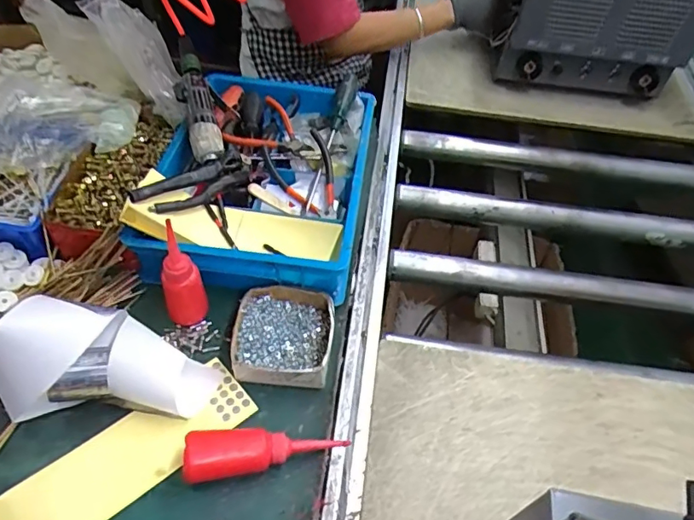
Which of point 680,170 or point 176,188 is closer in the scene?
point 176,188

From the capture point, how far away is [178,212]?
0.627 meters

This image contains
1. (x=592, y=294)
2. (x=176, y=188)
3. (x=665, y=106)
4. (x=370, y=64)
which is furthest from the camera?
(x=370, y=64)

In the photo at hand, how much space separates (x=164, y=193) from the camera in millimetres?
616

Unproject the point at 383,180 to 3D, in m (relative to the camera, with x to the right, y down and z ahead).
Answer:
(0.060, -0.132, 0.859)

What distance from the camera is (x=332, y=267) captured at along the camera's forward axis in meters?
0.610

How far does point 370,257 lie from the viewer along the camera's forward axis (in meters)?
0.759

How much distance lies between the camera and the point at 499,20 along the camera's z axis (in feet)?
3.999

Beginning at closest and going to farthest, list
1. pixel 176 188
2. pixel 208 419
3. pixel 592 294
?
pixel 208 419 < pixel 176 188 < pixel 592 294

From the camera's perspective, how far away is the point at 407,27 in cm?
110.6

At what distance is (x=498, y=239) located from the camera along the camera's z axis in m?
1.090

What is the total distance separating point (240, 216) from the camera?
0.672 m

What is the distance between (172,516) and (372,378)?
0.852ft

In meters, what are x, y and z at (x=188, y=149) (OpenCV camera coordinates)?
(-0.228, -0.159, 0.749)

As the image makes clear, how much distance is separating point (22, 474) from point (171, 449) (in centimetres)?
14.4

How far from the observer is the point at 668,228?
86.2 centimetres

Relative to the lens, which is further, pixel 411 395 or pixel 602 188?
pixel 602 188

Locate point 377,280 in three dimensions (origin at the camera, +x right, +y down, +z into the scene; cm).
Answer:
(4.3, 3.0, 74.2)

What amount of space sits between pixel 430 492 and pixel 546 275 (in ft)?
1.251

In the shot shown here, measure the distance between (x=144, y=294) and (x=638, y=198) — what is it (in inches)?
56.54

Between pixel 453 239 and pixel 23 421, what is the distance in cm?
96.1

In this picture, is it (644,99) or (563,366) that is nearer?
(563,366)

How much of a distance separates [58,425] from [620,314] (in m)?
1.429
